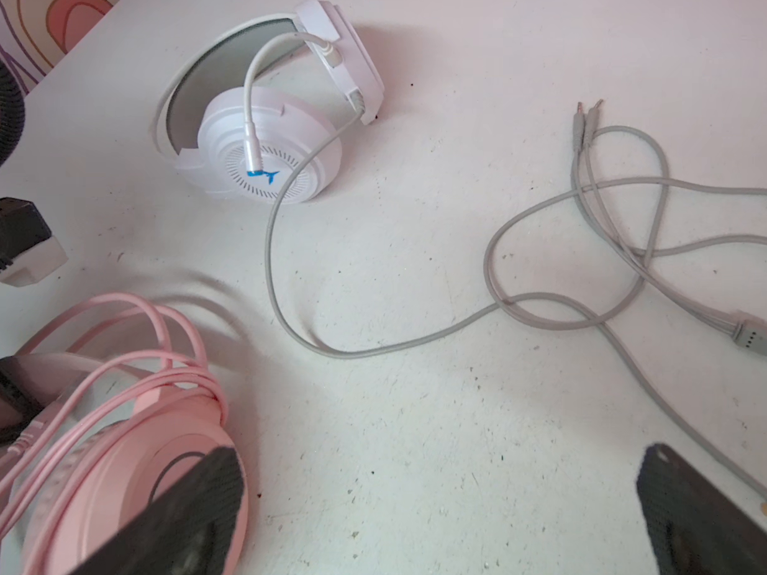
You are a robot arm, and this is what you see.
If the camera image were flipped horizontally, on which side of the white headphones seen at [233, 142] would the pink over-ear headset appear, left or right?
Answer: right
In a left-right mirrored copy of this photo, which side shows the white headphones, left or right?
Answer: right
If the gripper moved a little to the left in this view, would it get closer to the pink over-ear headset?
Answer: yes
